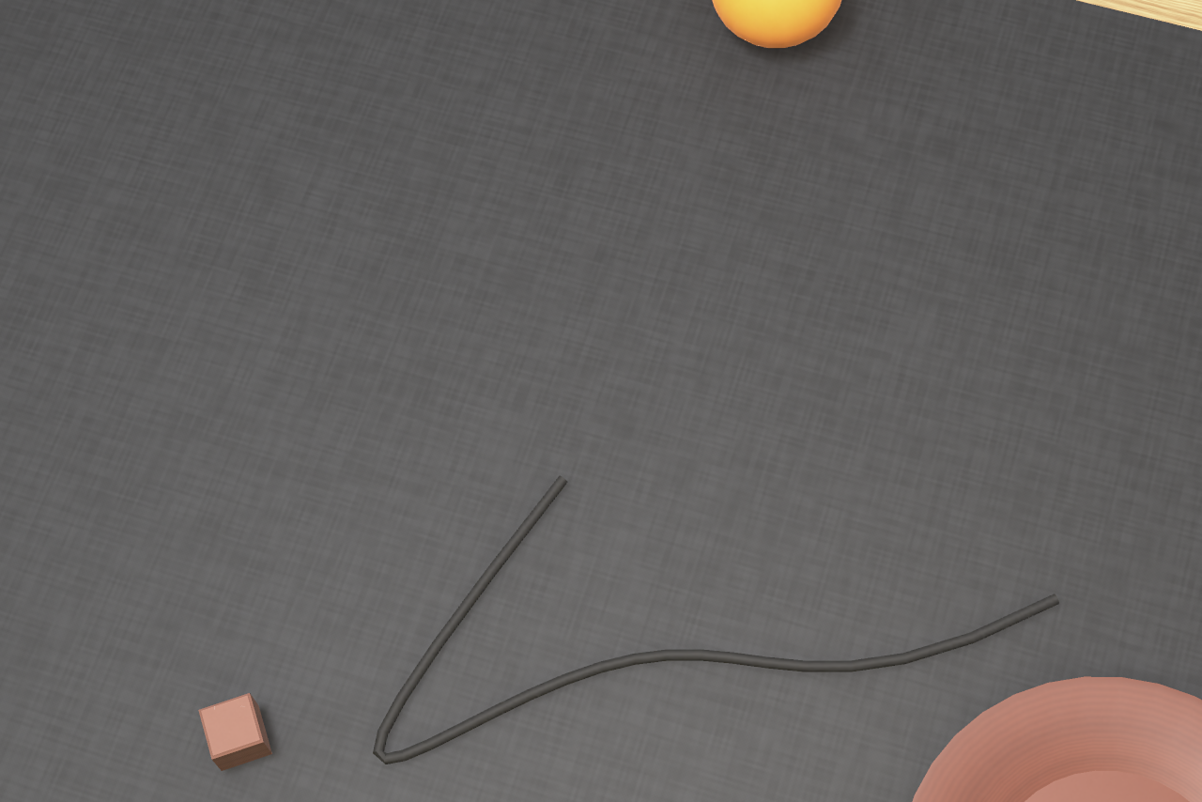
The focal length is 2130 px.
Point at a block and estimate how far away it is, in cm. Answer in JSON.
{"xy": [235, 732], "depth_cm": 109.3}
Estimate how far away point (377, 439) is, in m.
1.185
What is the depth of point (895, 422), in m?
1.177
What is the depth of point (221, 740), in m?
1.091
